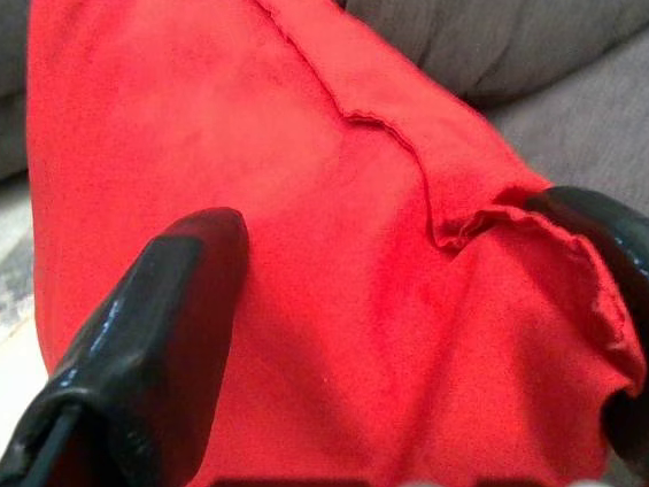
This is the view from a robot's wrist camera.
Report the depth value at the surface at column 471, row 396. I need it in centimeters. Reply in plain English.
The range from the camera to the surface at column 471, row 396 is 8.2 cm.

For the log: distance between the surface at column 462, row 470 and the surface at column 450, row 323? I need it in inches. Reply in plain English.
The surface at column 450, row 323 lies at a distance from the surface at column 462, row 470 of about 1.0 in.

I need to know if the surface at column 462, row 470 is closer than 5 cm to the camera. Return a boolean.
false

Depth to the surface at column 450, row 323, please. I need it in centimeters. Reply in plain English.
The range from the camera to the surface at column 450, row 323 is 8.8 cm.

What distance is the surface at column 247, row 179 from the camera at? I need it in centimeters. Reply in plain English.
The surface at column 247, row 179 sits 12.1 cm from the camera.

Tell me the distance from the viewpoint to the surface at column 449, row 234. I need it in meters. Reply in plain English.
In this image, the depth of the surface at column 449, row 234 is roughly 0.095 m.

